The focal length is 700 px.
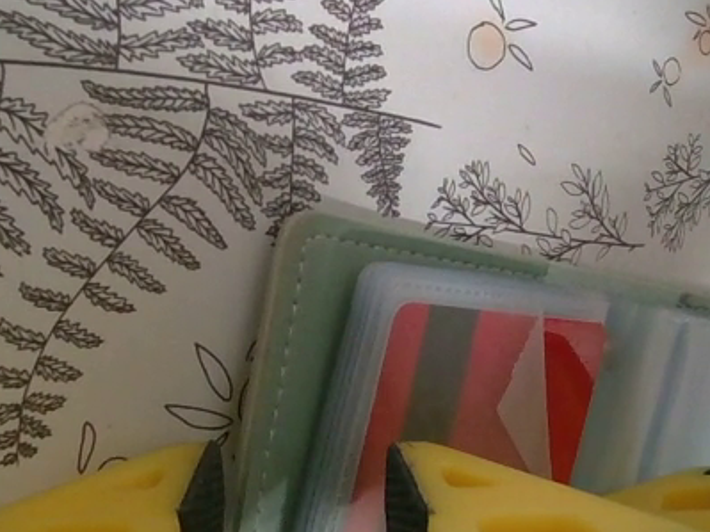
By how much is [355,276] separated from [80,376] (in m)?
0.04

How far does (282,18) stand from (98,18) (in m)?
0.03

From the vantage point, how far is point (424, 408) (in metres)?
0.11

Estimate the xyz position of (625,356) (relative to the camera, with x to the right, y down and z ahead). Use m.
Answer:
(0.052, 0.017, 0.139)

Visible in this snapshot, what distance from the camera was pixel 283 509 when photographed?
104mm

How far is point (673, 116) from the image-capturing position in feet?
0.49

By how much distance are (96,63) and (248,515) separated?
66mm

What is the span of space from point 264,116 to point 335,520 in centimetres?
5.9

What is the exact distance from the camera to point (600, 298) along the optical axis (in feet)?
0.43

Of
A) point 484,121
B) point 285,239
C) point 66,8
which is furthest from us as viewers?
point 484,121

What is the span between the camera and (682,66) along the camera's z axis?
14.7 cm

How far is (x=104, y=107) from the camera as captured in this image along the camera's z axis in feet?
0.27

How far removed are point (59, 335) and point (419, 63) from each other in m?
0.07

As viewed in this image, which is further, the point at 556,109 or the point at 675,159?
the point at 675,159

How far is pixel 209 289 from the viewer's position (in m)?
0.10

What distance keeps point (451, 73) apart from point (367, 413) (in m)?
0.06

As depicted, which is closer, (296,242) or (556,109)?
(296,242)

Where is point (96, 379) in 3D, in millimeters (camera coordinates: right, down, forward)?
(-34, 15, 89)

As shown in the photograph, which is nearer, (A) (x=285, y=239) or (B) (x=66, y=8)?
(B) (x=66, y=8)

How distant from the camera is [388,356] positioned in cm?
10.0

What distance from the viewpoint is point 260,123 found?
0.309 feet

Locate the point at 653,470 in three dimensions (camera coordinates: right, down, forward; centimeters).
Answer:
(6.2, 4.3, 15.3)

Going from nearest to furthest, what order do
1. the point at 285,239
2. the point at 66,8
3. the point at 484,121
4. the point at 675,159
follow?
the point at 66,8
the point at 285,239
the point at 484,121
the point at 675,159
